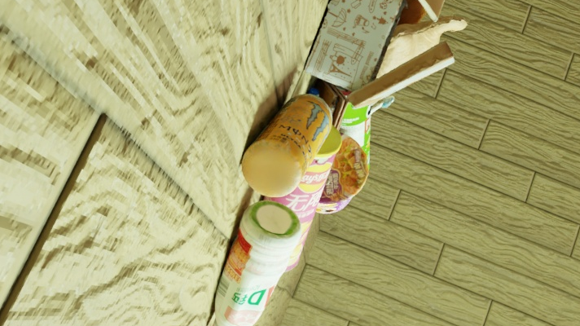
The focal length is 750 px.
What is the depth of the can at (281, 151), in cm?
74.9
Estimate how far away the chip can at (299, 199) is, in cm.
92.4
